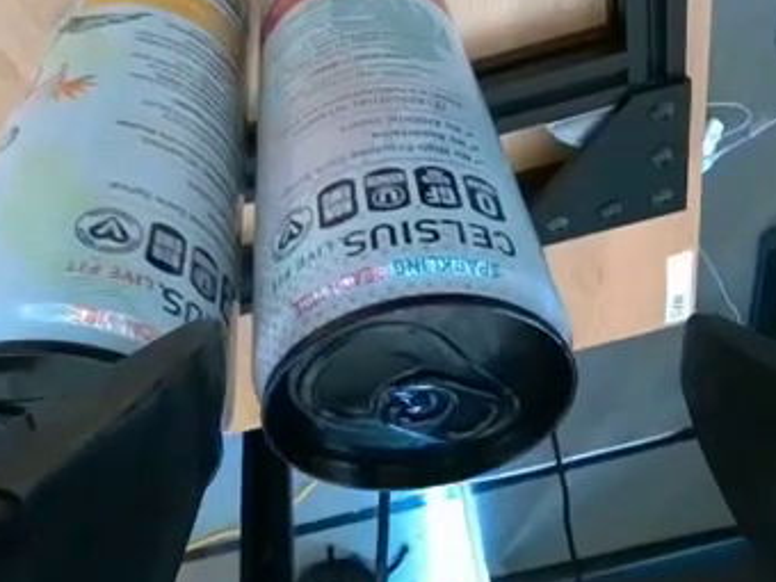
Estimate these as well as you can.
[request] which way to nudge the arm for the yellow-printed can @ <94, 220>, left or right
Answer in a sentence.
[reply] I'd say left.
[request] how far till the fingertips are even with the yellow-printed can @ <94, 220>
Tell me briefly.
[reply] Approx. 1.1 in.
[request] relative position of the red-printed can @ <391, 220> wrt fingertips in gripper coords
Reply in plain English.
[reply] Roughly 0.3 in to the left, 0.6 in up and 0.6 in forward.
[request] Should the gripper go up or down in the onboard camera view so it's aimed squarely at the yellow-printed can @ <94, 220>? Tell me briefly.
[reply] Up, as the camera sees it.
